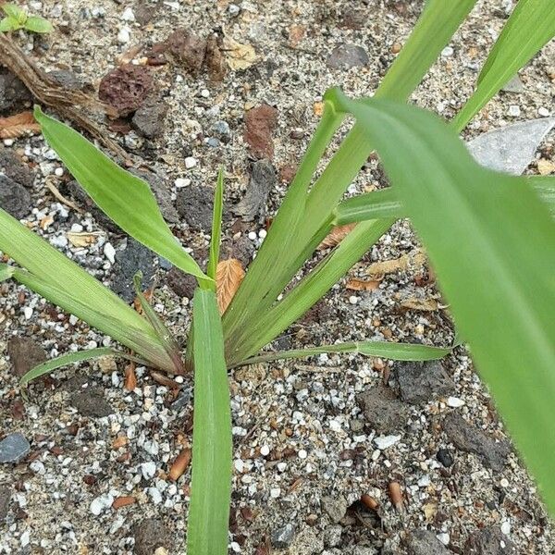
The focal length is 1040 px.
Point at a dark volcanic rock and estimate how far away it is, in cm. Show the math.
Position in the image: (475, 441)
Edges: (443, 419), (506, 461)
Span in pixels = sqrt((506 - 443)**2 + (461 - 419)**2) = 76 px
Physical span ~ 1.9 cm
Distance from the camera = focal length * physical span / span in pixels = 1040 * 1.9 / 76 = 26.0 cm
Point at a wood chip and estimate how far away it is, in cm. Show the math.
Position in the image: (399, 264)
Edges: (366, 272), (425, 257)
Span in pixels = sqrt((425 - 366)**2 + (272 - 257)**2) = 61 px
Physical span ~ 1.7 cm
Distance from the camera = focal length * physical span / span in pixels = 1040 * 1.7 / 61 = 29.0 cm
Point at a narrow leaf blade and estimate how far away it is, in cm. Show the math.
Position in the image: (116, 193)
Edges: (36, 106), (203, 278)
Span in pixels = sqrt((203 - 36)**2 + (278 - 106)**2) = 240 px
Physical span ~ 5.0 cm
Distance from the camera = focal length * physical span / span in pixels = 1040 * 5.0 / 240 = 21.7 cm
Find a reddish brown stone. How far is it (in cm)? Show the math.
Position in the image: (261, 130)
Edges: (260, 157), (261, 104)
Span in pixels = sqrt((261 - 260)**2 + (157 - 104)**2) = 53 px
Physical span ~ 1.5 cm
Distance from the camera = focal length * physical span / span in pixels = 1040 * 1.5 / 53 = 29.4 cm
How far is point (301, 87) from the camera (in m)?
0.32
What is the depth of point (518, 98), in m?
0.33
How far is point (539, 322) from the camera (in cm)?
15.4
